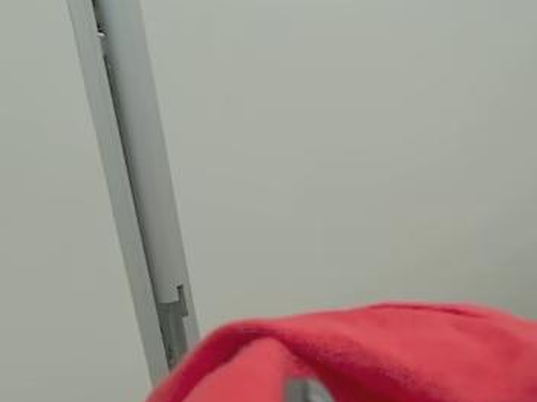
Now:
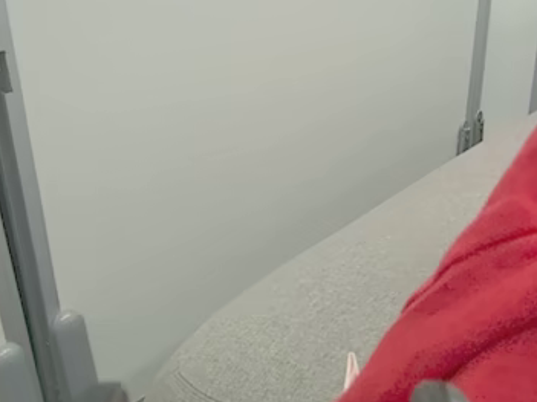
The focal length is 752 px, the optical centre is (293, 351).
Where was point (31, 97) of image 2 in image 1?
[201, 317]
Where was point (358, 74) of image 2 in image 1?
[477, 253]
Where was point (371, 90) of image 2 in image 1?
[490, 265]
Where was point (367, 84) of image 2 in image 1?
[486, 261]
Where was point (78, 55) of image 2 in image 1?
[239, 278]
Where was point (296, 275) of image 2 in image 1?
out of view
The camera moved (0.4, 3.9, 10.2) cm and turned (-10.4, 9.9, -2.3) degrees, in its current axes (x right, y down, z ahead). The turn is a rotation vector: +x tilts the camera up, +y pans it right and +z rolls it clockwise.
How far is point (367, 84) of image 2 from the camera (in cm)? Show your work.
Match in image 1: (486, 261)
Lens distortion: small
Without the rotation = (486, 261) rotated by (10.4, -9.9, 2.3) degrees = (363, 128)
Shift in y = 128 - 84 = 44 px
Pixels from centre = 128 - 351 = -223 px
Depth = (focal length * move down - pixels from centre * move ahead) / shift = (752 * 3.9 - (-223) * 10.2) / 44 = (2932.8 - (-2274.6)) / 44 = 5207.4 / 44 = 118.3 cm
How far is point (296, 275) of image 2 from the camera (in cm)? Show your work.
Match in image 1: out of view, so can't triangulate
Depth by eye ≈ 59.6 cm
